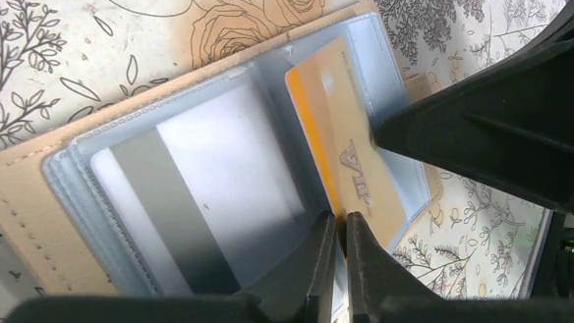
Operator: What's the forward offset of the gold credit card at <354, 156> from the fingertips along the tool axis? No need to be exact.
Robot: approx. 25 mm
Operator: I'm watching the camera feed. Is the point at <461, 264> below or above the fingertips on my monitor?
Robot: below
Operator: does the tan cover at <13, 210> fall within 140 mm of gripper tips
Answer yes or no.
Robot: yes
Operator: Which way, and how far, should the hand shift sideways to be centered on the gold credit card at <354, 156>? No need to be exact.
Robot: 4 mm to the right
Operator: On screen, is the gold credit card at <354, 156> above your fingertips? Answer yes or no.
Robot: yes
